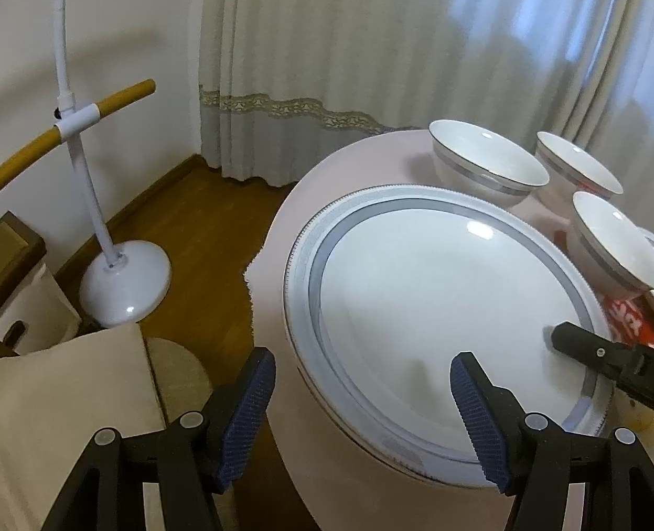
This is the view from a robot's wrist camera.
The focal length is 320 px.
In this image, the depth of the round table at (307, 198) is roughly 0.267 meters.
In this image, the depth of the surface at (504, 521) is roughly 0.109 meters.
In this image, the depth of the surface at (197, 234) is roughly 1.314 meters.
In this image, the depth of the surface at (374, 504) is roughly 0.119 meters.
